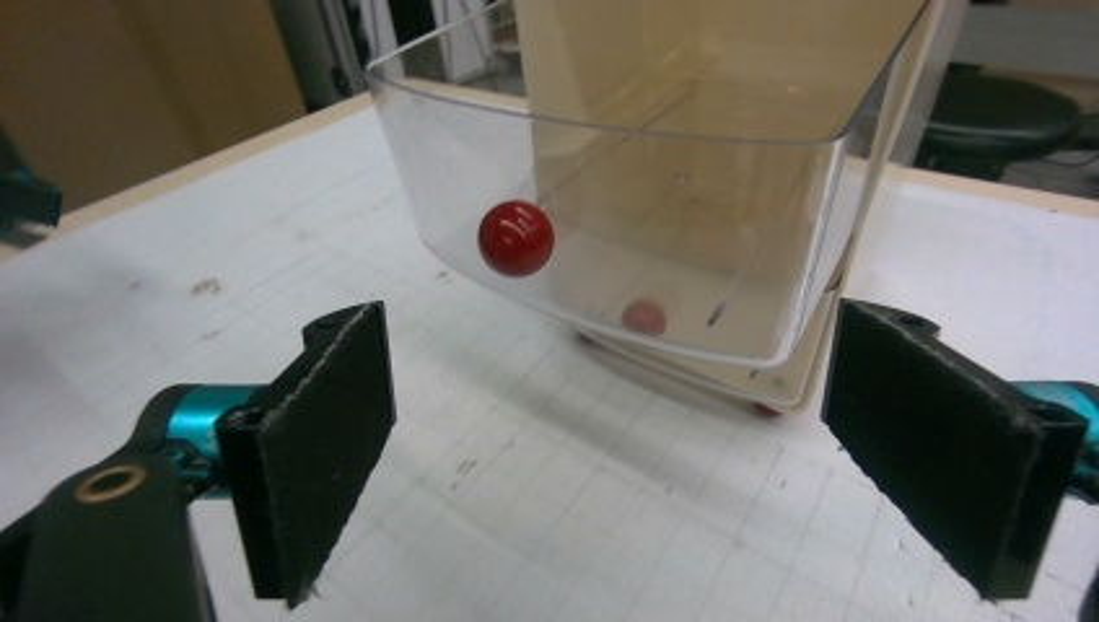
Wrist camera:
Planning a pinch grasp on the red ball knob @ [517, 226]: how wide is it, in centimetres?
1.6cm.
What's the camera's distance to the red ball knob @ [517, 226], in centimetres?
12.2cm.
